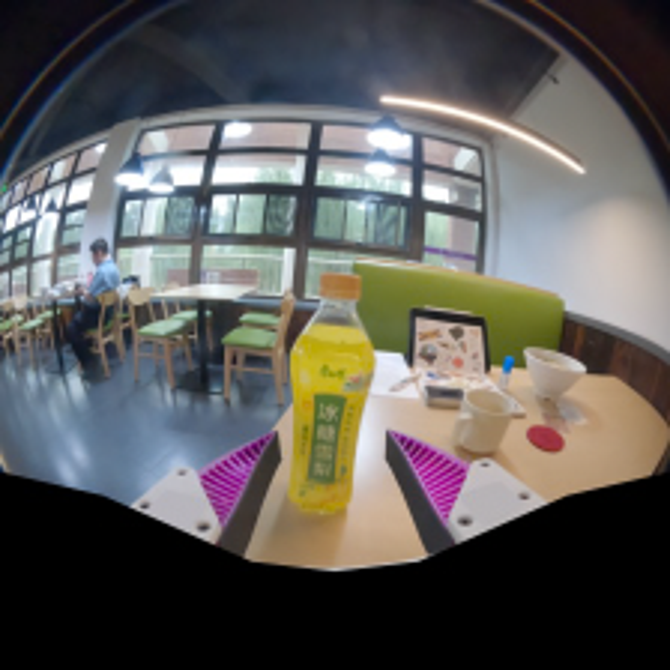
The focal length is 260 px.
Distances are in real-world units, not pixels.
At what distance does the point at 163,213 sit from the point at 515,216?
14.274ft

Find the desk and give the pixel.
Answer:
(614,426)

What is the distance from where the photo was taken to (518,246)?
2.138 m

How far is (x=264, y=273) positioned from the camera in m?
3.113

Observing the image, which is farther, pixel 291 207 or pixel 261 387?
pixel 291 207

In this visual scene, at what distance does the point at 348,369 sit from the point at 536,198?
2.715 m

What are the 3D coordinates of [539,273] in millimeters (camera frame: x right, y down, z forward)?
(1853, -546, 1785)

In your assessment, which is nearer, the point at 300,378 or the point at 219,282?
the point at 300,378

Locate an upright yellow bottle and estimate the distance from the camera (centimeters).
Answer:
[327,396], 18.4 centimeters

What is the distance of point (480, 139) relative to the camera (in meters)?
2.310

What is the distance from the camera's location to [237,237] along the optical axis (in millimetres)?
2943

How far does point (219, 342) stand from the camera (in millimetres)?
2759

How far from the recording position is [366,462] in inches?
12.03

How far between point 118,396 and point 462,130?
189.58 inches

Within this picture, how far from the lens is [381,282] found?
4.187 ft

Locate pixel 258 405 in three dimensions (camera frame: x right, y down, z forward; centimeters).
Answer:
(-62.5, 57.6, 198.3)

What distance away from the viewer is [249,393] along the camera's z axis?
216.1 cm

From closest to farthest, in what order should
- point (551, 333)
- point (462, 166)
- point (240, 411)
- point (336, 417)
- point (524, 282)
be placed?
point (336, 417)
point (551, 333)
point (240, 411)
point (524, 282)
point (462, 166)

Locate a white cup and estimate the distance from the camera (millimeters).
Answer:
(551,378), 443 millimeters

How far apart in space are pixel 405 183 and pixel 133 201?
145.79 inches
